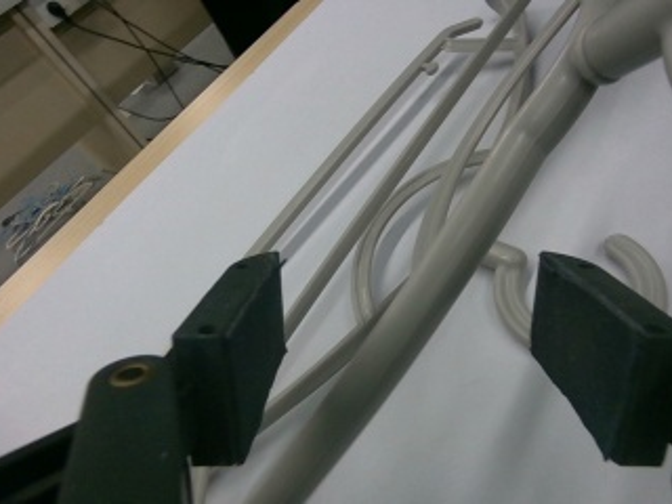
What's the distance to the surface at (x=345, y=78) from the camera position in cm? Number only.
37

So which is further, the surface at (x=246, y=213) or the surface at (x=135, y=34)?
surface at (x=135, y=34)

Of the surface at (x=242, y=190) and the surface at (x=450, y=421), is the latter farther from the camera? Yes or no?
no

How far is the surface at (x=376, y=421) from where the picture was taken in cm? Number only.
19

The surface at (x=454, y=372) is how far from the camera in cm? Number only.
19

